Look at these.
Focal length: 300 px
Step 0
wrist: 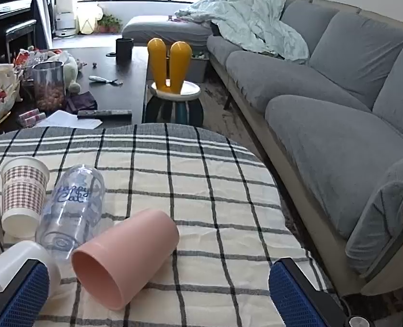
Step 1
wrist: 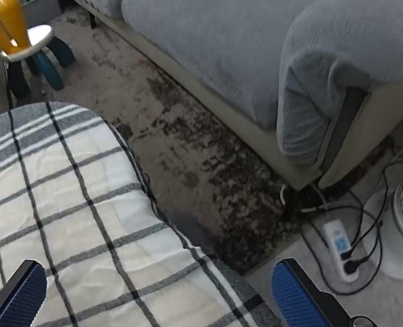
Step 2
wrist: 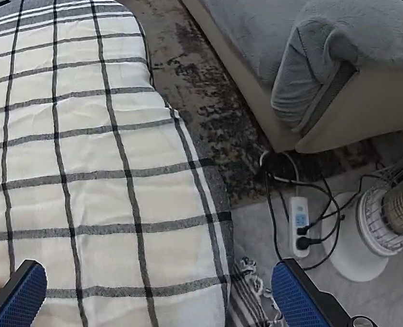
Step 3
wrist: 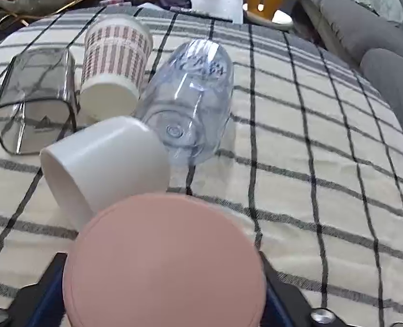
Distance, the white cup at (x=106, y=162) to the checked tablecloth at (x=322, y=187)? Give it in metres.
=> The distance is about 0.20 m.
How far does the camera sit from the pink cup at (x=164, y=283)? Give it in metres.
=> 0.07 m.
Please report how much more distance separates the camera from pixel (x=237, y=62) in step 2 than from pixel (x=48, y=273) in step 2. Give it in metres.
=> Pixel (x=237, y=62) in step 2 is 0.56 m farther back.
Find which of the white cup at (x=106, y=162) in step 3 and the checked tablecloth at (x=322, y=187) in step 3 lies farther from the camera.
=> The checked tablecloth, by depth.
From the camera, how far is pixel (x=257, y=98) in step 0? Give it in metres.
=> Depth: 1.29 m.
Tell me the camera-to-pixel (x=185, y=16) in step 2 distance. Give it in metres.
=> About 1.23 m.
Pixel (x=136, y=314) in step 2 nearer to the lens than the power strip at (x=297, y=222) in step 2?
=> yes
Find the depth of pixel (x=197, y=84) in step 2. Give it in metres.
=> About 1.01 m from the camera.
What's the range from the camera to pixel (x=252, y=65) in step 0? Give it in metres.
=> That's 1.49 m.
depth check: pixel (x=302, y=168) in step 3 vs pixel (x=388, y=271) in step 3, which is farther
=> Pixel (x=302, y=168) in step 3 lies farther out.
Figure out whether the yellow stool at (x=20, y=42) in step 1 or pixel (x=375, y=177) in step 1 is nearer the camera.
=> Pixel (x=375, y=177) in step 1 is closer.
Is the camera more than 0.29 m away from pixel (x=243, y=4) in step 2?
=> yes
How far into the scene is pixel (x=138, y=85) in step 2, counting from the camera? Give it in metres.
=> The camera is 0.32 m from pixel (x=138, y=85) in step 2.
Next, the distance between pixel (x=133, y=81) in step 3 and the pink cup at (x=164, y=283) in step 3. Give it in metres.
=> Around 0.20 m, point to point.
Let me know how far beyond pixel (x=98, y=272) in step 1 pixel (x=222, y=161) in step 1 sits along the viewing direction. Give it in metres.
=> The gap is 0.67 m.
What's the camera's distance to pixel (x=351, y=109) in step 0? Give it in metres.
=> Close to 1.19 m.
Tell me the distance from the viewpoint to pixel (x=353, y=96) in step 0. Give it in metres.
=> I'd say 1.44 m.
